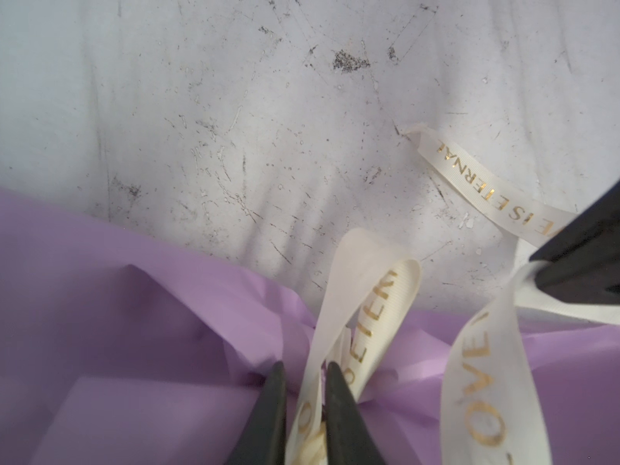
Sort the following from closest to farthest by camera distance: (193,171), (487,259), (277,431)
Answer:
(277,431), (487,259), (193,171)

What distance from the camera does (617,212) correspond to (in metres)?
0.068

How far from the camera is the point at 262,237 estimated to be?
7.40 inches

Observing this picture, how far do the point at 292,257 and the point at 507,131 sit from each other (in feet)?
0.561

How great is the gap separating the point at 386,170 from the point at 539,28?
0.482 feet

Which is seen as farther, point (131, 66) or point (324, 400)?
point (131, 66)

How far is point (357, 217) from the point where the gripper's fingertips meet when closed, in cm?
11.3

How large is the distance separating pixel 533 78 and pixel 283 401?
24.6cm

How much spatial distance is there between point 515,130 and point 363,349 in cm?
18.3

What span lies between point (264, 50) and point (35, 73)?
195 mm

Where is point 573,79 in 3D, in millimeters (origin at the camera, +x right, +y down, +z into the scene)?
(184, -100, 182)

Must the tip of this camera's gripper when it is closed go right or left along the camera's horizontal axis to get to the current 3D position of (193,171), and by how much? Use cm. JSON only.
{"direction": "left", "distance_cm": 8.7}

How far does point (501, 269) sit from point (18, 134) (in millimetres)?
380

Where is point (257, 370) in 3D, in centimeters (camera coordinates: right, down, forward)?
(-1.9, 4.6, 9.5)

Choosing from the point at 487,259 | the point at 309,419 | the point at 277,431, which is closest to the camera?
the point at 277,431

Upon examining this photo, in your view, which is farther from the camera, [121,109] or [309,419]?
[121,109]

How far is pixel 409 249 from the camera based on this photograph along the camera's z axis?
0.589ft

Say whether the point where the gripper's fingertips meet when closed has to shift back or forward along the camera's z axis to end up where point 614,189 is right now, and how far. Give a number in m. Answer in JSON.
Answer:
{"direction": "back", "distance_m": 0.026}

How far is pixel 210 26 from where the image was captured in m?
0.207

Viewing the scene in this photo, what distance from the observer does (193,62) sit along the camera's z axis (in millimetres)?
206

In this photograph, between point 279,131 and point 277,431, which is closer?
point 277,431

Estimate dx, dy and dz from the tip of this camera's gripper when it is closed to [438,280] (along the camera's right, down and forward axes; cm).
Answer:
(8.7, -2.0, 8.1)

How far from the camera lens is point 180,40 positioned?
8.20 inches

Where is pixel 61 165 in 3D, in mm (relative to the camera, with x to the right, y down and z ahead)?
(-198, -50, 206)

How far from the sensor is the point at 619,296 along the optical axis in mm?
79

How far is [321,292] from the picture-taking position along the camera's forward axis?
0.181m

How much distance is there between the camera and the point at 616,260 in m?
0.067
